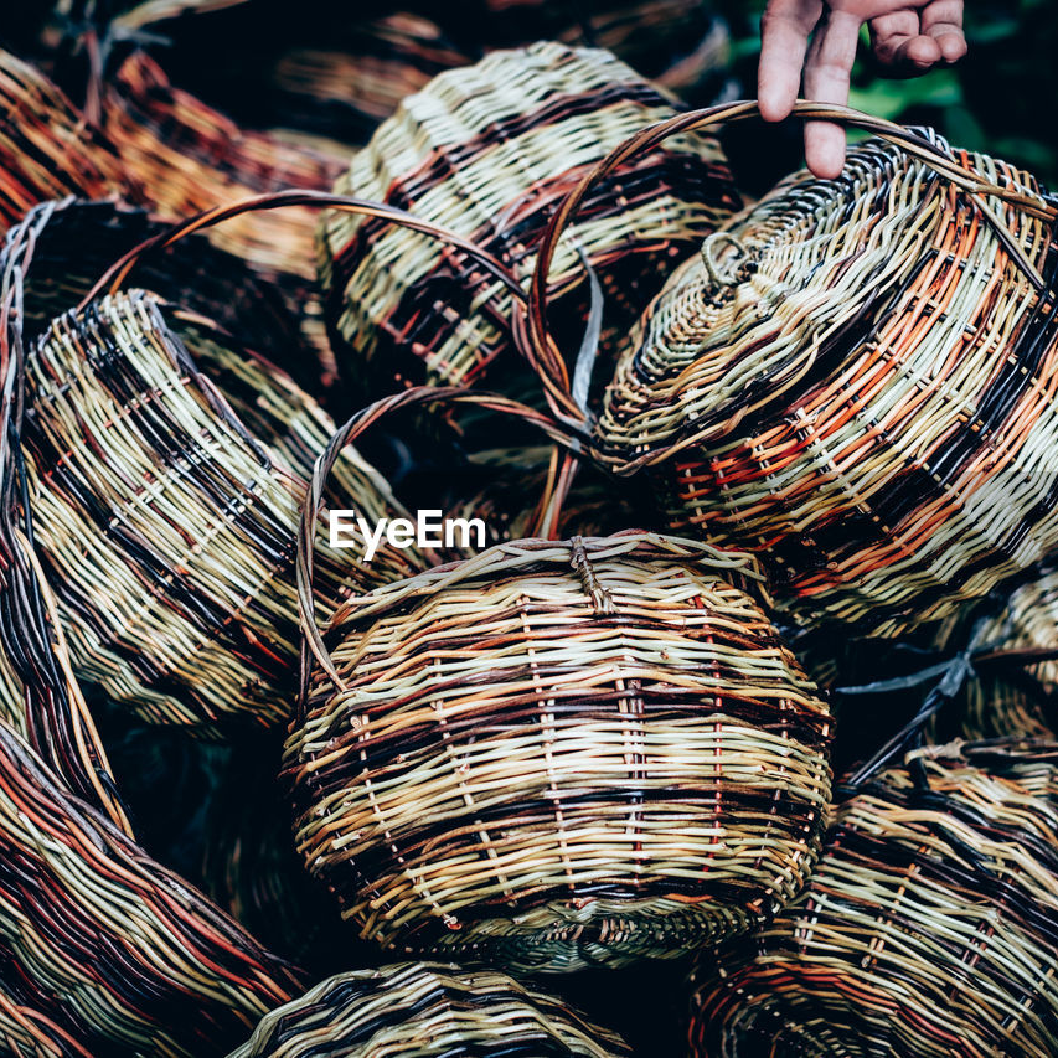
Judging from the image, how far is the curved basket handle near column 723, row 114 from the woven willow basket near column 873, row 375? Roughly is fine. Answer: approximately 0.13 meters
